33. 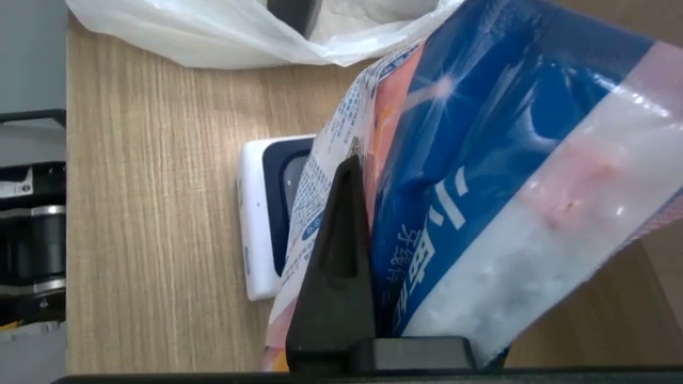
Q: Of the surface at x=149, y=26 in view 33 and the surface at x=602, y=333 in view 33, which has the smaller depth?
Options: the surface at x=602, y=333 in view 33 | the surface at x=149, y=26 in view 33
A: the surface at x=149, y=26 in view 33
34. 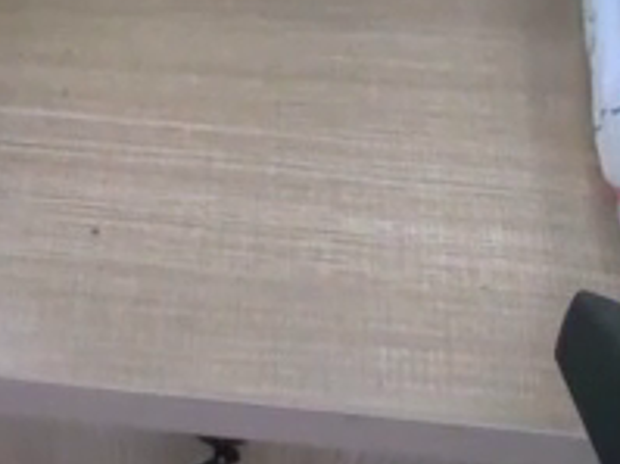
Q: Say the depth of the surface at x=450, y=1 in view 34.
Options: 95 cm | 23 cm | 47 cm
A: 47 cm
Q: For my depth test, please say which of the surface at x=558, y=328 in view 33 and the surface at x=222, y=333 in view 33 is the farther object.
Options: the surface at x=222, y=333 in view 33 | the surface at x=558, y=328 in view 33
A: the surface at x=558, y=328 in view 33
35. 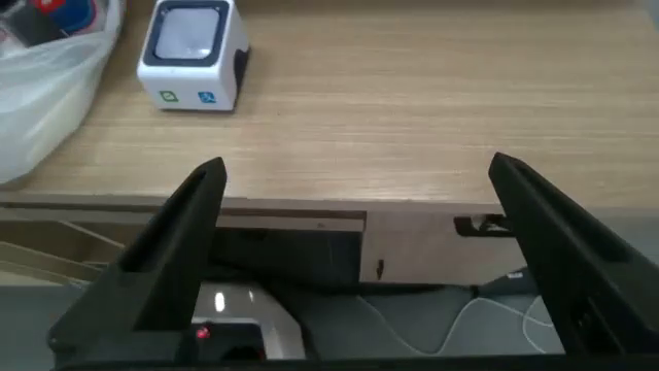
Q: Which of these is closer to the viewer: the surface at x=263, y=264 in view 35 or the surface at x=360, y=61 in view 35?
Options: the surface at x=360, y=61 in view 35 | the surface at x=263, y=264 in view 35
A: the surface at x=360, y=61 in view 35
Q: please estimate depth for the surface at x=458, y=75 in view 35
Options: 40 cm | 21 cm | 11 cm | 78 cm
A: 40 cm
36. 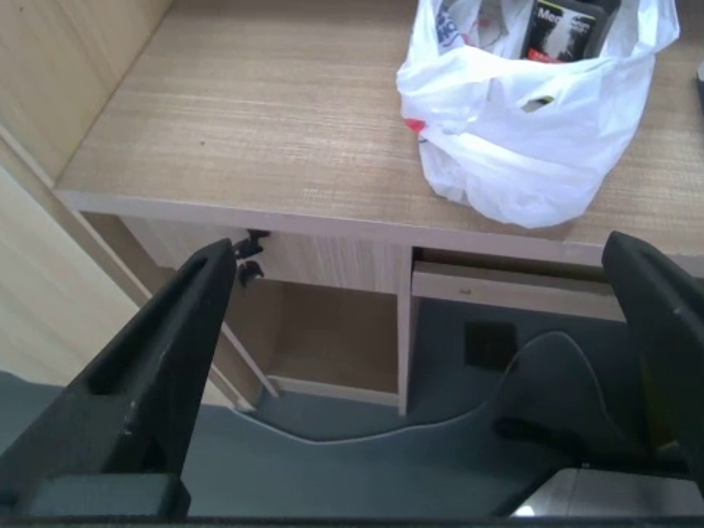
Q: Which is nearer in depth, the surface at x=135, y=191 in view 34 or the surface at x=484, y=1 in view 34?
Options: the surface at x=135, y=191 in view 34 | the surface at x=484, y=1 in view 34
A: the surface at x=135, y=191 in view 34
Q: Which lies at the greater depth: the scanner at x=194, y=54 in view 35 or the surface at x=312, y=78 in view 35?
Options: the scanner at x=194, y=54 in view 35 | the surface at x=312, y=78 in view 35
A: the surface at x=312, y=78 in view 35
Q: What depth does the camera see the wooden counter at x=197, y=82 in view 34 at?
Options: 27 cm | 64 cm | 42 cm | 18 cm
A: 42 cm
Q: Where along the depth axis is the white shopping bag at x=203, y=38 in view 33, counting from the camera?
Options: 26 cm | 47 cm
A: 26 cm
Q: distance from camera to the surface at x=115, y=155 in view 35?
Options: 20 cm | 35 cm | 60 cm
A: 35 cm
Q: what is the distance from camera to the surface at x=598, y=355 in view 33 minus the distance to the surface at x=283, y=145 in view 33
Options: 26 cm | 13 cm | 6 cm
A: 6 cm
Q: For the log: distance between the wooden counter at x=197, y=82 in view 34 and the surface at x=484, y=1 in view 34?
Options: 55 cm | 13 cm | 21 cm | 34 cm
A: 13 cm
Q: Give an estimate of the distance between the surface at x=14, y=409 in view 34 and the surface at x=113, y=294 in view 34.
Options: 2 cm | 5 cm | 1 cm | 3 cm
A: 5 cm
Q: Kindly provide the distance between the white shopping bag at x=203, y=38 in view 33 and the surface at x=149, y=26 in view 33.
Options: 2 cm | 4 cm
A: 4 cm
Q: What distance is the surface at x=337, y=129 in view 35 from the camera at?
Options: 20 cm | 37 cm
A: 37 cm
